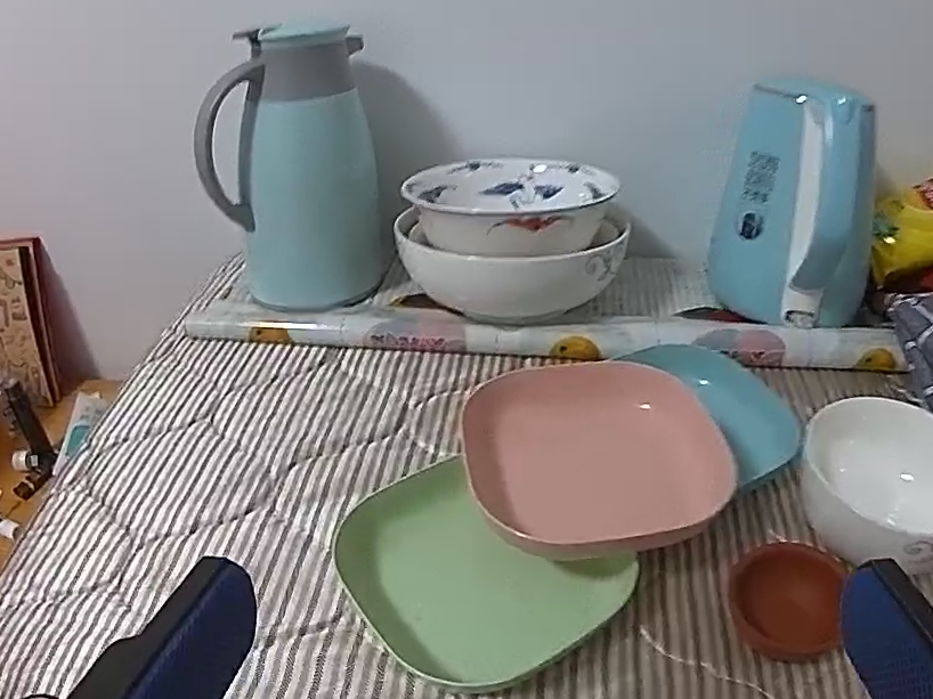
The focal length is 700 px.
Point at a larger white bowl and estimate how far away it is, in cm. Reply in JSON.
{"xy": [494, 289], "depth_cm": 51.6}
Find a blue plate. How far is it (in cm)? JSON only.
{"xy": [761, 428], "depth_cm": 46.4}
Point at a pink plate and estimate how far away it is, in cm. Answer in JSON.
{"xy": [583, 458], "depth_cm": 40.6}
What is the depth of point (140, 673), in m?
0.073
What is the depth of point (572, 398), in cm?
43.2
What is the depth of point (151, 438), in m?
0.454
